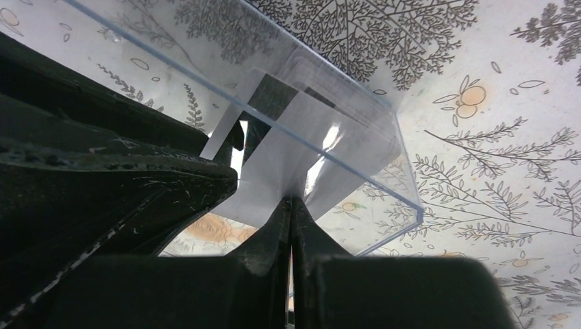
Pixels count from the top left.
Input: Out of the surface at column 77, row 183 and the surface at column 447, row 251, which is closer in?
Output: The surface at column 77, row 183.
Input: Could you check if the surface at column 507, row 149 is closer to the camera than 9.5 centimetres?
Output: No.
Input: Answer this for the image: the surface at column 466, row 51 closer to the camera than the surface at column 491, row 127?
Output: Yes.
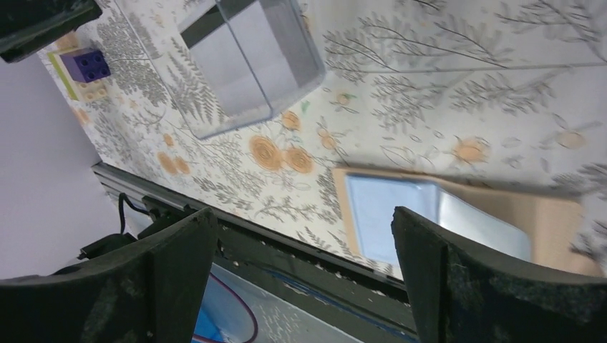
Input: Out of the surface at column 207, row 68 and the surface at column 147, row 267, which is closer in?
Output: The surface at column 147, row 267.
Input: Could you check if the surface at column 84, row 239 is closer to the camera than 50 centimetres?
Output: No.
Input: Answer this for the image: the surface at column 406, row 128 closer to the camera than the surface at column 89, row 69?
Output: Yes.
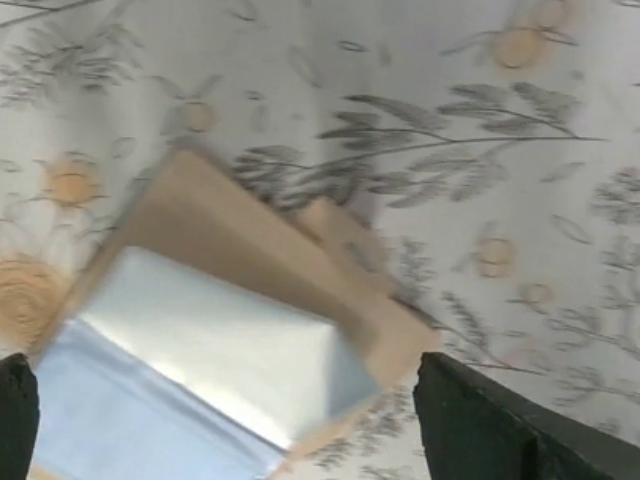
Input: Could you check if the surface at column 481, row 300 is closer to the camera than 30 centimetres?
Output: Yes.
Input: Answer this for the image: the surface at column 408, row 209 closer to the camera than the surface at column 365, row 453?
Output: Yes.
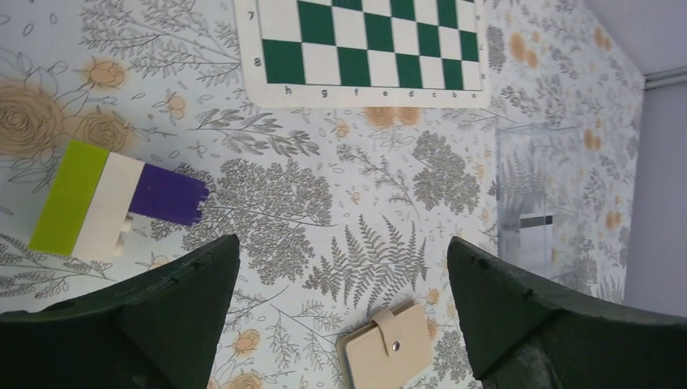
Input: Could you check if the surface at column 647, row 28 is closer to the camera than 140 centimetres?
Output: Yes.
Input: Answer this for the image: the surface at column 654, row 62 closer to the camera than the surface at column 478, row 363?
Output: No.
